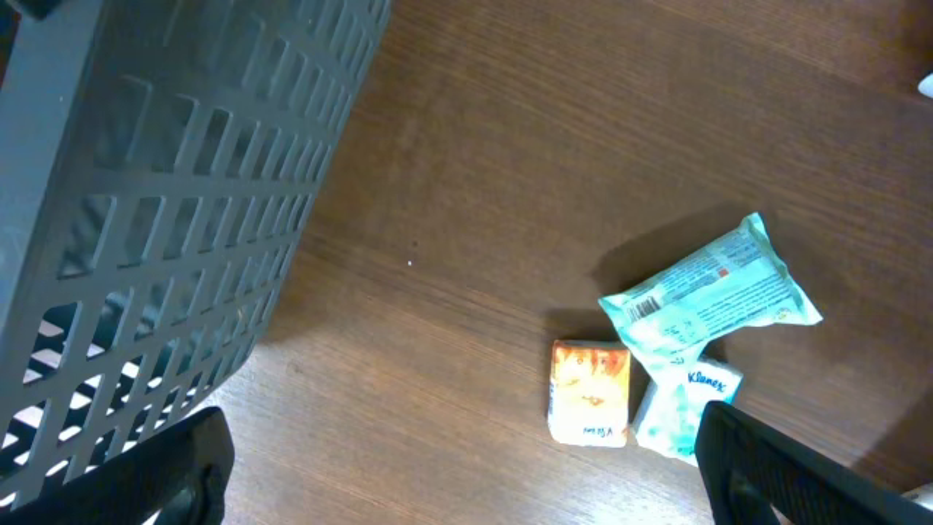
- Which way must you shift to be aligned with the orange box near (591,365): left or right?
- Right
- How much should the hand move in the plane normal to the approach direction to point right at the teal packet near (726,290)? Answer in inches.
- Right by 6.9 inches and down by 3.3 inches
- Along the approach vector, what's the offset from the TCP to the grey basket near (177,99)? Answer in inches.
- 3.8 inches
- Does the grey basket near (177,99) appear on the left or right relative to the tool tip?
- Left
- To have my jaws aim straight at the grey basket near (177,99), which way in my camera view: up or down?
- Up
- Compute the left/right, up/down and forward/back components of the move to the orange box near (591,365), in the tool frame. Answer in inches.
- Right by 3.5 inches, down by 5.7 inches and forward by 8.1 inches
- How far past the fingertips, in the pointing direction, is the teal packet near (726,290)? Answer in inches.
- 8.2 inches
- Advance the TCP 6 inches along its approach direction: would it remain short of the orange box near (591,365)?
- Yes
